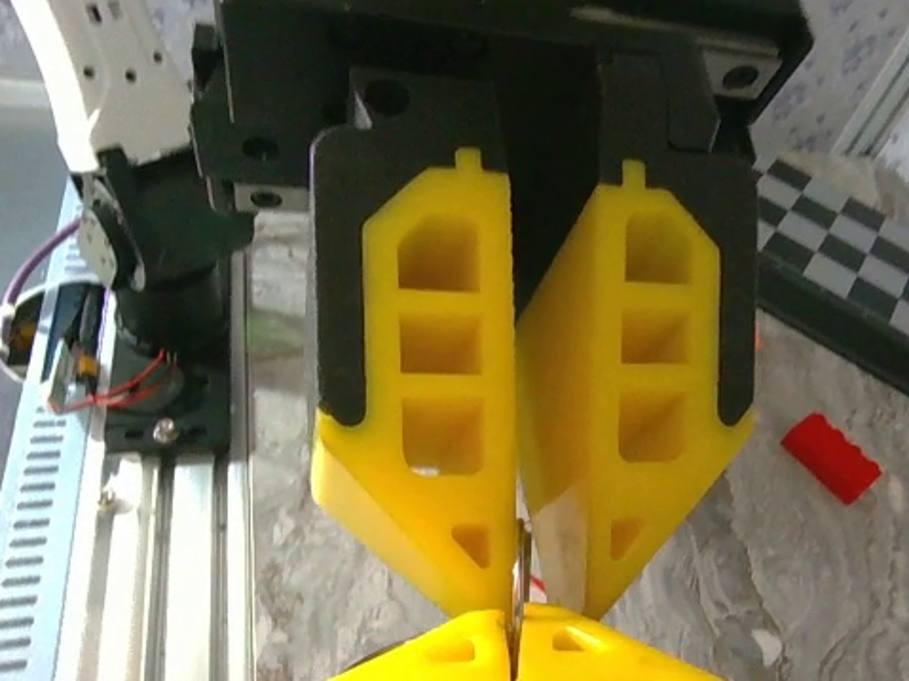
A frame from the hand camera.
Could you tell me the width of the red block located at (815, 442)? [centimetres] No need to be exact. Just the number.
3
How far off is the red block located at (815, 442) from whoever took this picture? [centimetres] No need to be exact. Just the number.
53
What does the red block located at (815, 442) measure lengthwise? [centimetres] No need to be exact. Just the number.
6
